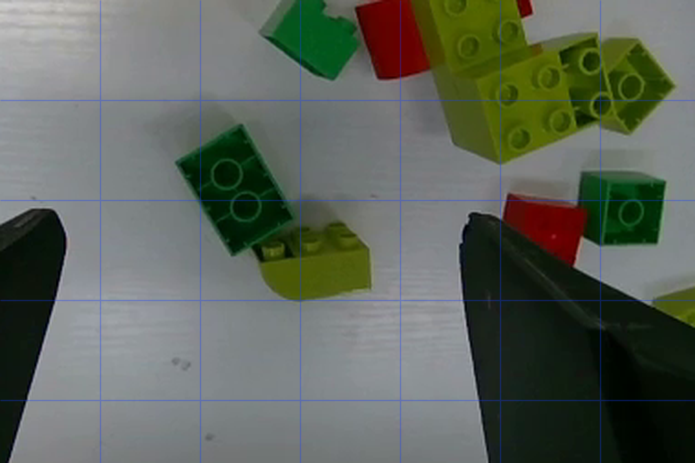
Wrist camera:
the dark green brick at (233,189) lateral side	left
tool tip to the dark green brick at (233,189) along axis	96 mm
